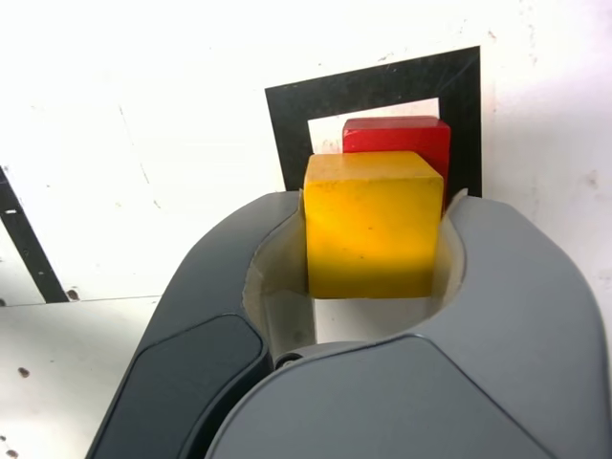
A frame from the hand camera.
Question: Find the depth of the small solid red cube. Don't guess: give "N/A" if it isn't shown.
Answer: The depth of the small solid red cube is 138mm.

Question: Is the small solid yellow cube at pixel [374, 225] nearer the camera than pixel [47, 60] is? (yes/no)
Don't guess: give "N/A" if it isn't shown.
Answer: yes

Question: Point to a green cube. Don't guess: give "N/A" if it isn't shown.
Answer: N/A

